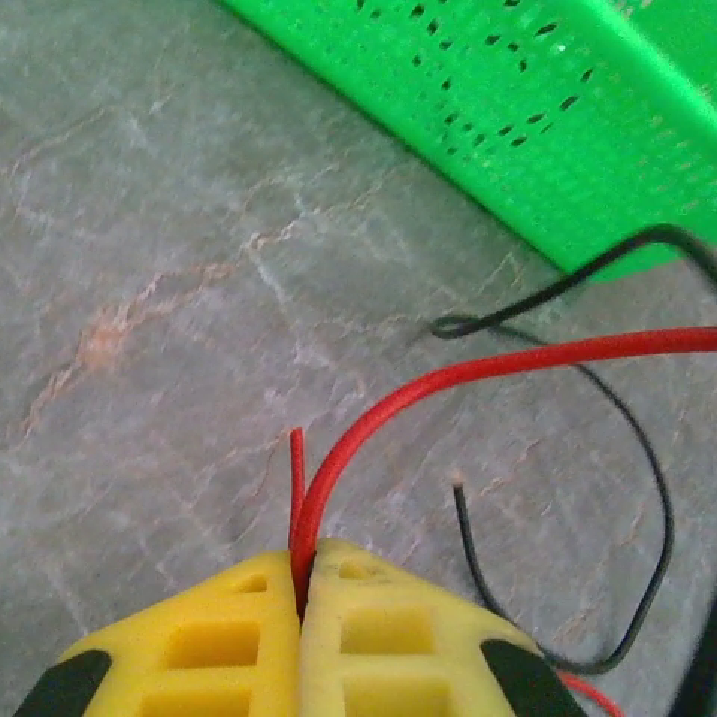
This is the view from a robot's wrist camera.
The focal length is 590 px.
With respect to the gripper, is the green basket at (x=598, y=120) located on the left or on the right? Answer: right
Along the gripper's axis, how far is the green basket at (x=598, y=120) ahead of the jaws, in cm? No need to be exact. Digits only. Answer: 16
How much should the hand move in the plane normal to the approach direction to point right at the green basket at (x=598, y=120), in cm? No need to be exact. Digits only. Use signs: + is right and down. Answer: [10, -6]
